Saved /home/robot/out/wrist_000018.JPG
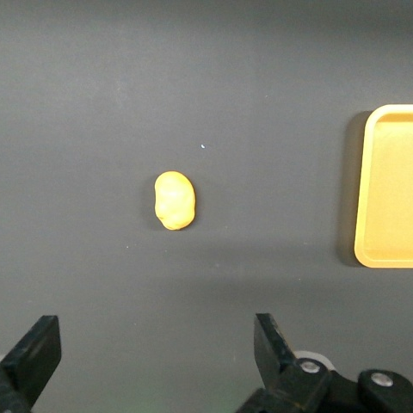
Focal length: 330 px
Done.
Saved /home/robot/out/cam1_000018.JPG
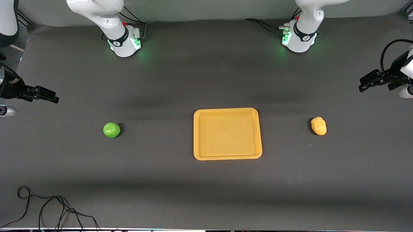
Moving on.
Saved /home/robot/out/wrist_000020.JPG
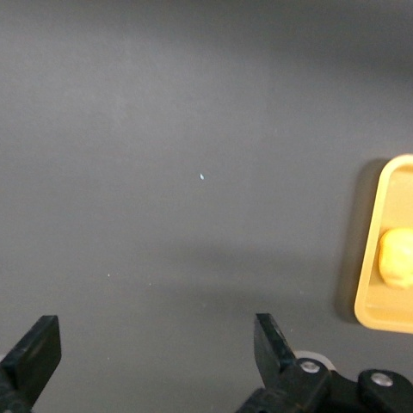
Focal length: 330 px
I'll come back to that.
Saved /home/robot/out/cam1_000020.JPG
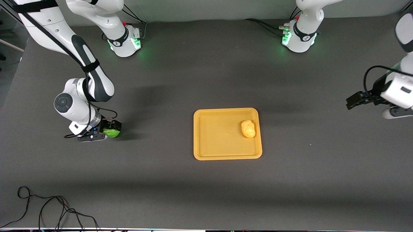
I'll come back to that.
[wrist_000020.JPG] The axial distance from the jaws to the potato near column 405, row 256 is 0.302 metres.
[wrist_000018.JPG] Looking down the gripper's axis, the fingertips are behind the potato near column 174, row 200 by 0.359 metres.
